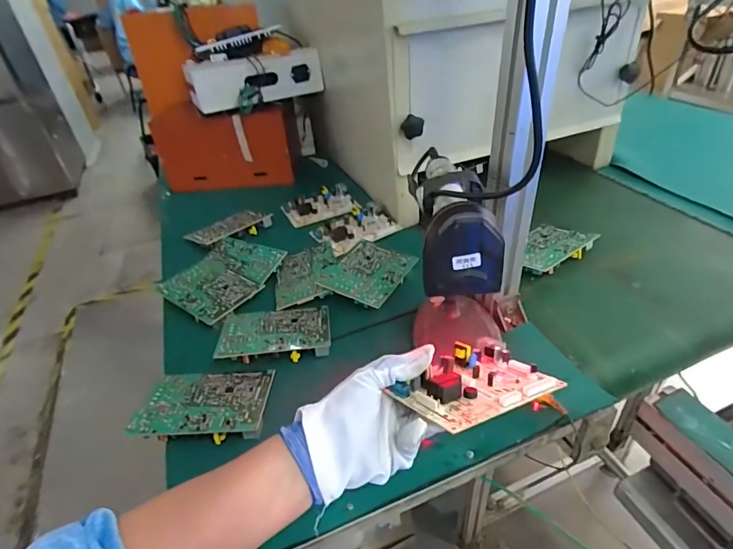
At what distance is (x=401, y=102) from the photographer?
2.186 feet

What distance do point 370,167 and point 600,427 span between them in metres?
0.668

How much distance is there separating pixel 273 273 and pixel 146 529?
1.370 feet

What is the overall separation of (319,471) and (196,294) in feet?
1.262

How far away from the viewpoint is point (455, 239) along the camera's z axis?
391mm

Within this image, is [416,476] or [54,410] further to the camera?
[54,410]

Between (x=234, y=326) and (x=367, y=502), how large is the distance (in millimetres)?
284

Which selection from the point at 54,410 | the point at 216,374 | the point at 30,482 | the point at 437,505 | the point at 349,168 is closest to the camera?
the point at 216,374

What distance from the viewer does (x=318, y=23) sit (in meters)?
0.901

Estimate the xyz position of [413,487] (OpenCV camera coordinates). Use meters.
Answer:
(0.043, 0.199, 0.410)

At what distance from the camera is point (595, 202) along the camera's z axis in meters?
0.789

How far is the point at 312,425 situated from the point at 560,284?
44.4 cm

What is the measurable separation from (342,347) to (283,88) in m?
0.596

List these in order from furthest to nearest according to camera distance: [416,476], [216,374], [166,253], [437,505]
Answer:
1. [437,505]
2. [166,253]
3. [216,374]
4. [416,476]

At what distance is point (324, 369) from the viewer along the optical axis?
1.801 feet

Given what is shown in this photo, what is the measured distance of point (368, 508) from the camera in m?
0.402

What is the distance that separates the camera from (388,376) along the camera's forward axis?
36.7 centimetres

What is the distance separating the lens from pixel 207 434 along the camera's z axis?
447 mm

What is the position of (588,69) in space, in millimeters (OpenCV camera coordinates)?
(377, -348, 747)

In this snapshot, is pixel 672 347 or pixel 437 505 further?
pixel 437 505

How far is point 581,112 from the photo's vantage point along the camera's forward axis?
0.793 m

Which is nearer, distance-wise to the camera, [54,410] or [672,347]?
[672,347]

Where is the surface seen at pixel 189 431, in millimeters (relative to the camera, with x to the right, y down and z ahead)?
(-179, 158, 444)
